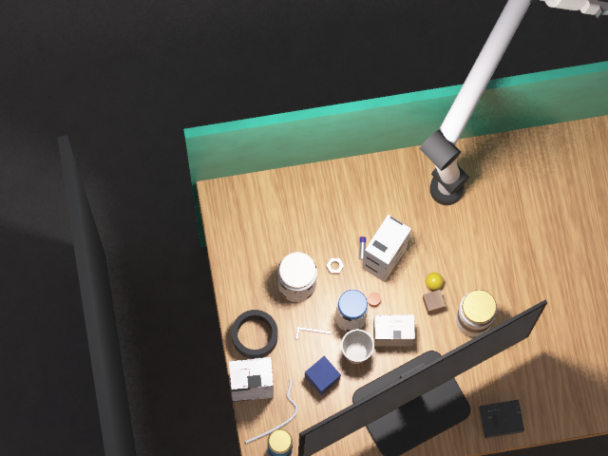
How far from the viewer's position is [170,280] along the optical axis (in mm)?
5471

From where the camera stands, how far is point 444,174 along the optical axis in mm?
4632

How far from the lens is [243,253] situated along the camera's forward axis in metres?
4.87

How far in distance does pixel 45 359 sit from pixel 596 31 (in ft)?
5.33

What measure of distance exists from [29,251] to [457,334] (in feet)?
4.01

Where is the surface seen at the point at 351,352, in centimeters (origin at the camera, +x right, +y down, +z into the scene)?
(10.5, 27.2, 481.2)

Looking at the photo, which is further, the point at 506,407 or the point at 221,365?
the point at 221,365

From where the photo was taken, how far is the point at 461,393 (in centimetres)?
478.6

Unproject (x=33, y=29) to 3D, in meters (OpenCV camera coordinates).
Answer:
(-0.689, -0.505, 5.628)

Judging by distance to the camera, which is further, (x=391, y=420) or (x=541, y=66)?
(x=541, y=66)

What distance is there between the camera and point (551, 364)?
189.55 inches

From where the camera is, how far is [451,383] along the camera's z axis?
4.79 metres

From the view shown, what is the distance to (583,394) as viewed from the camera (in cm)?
479.9

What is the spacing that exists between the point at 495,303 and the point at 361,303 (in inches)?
11.25

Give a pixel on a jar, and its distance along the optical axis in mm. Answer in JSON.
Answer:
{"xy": [476, 313], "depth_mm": 4698}

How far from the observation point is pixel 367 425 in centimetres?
476.7

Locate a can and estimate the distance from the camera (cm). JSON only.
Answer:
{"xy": [279, 443], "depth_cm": 463.0}

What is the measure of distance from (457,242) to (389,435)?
1.503ft
